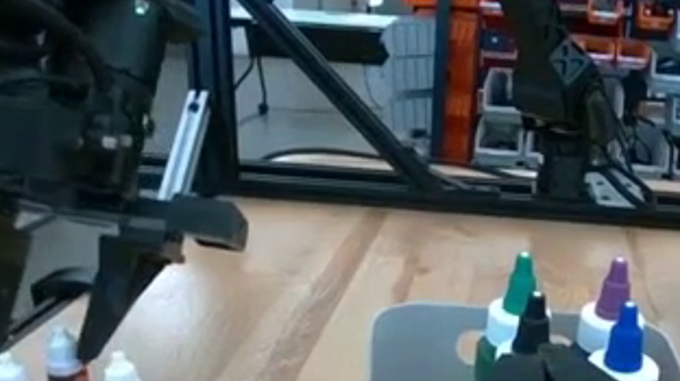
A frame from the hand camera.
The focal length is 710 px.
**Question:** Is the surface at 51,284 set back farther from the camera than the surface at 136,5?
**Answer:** yes

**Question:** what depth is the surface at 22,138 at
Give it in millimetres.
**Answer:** Estimated at 344 mm.

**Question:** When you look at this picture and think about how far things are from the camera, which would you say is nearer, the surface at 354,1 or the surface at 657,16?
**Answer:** The surface at 657,16 sits closer.

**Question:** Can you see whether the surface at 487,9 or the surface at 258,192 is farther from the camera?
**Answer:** The surface at 487,9 is further.

